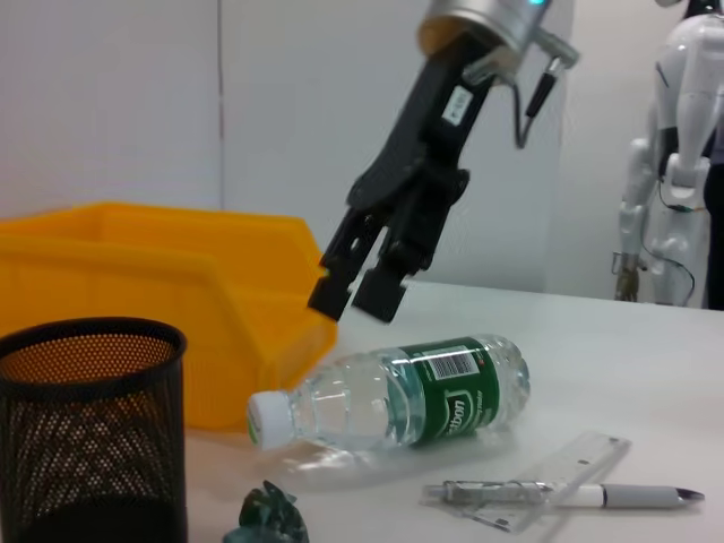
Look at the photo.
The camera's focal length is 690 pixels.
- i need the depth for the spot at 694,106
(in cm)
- Roughly 168.8 centimeters.
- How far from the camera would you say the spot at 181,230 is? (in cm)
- 55.2 centimeters, roughly.
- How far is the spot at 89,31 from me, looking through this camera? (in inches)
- Close to 22.8 inches.
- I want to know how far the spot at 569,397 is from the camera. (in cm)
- Around 50.6 centimeters.
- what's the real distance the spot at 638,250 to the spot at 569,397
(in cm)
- Best guess: 182.2 centimeters.
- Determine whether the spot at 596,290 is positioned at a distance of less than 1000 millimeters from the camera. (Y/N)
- N.
